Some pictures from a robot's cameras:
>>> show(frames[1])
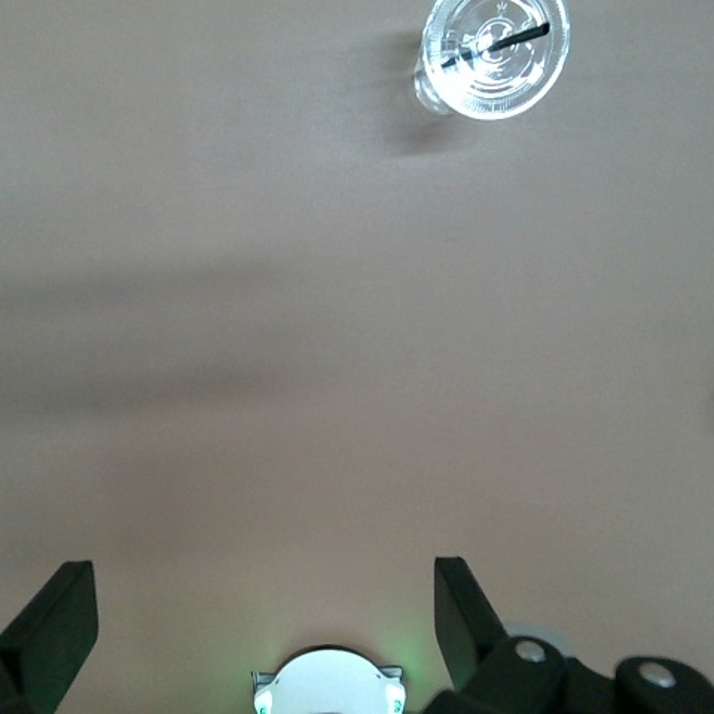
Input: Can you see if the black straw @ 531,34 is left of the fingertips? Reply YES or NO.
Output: NO
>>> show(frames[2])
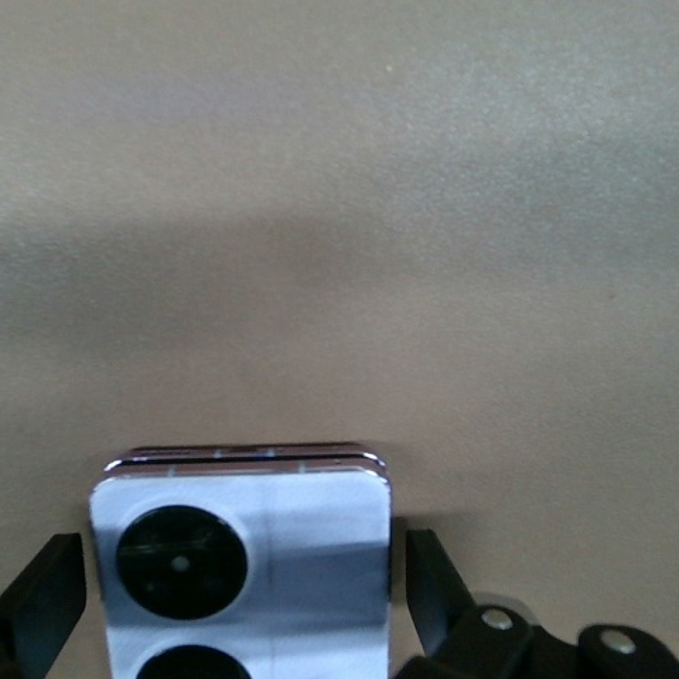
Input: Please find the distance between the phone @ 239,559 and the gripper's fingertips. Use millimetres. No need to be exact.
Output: 33 mm
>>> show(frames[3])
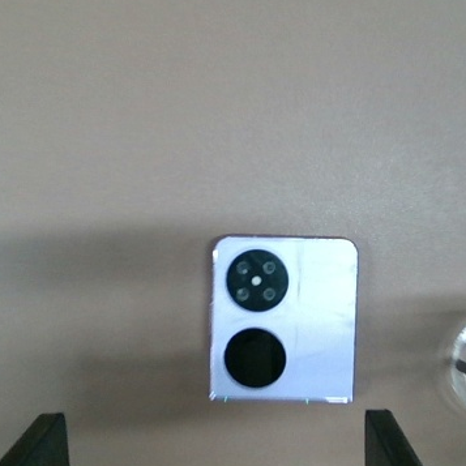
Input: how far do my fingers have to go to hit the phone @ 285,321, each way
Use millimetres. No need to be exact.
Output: Right: 31 mm, up: 1 mm, forward: 107 mm
